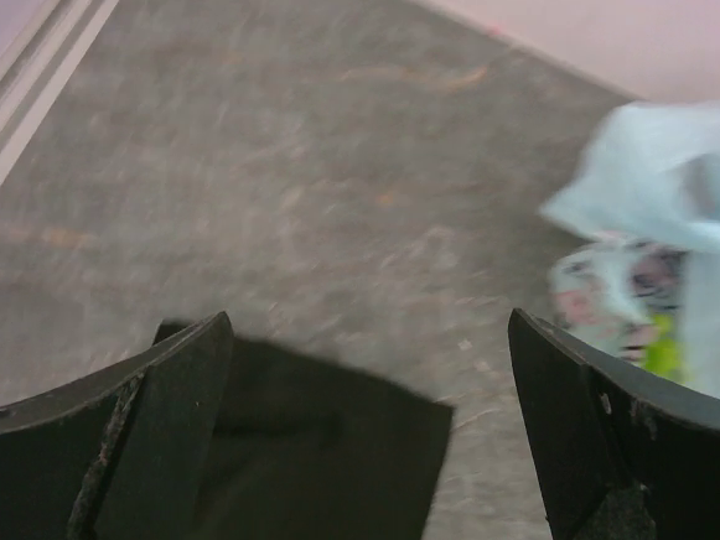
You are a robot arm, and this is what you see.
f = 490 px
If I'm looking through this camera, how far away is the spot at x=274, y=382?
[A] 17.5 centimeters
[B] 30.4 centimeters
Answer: B
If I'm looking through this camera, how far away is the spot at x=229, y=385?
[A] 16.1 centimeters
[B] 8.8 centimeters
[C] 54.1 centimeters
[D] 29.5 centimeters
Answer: D
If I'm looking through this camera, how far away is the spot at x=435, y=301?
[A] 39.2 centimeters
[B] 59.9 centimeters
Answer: A
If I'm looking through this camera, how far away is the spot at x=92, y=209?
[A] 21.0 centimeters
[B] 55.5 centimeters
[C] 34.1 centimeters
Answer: C
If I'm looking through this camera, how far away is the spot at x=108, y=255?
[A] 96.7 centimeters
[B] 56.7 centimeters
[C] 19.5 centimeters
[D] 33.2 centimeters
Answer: D
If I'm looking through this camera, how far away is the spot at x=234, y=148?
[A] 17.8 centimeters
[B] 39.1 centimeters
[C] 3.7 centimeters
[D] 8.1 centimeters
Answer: B
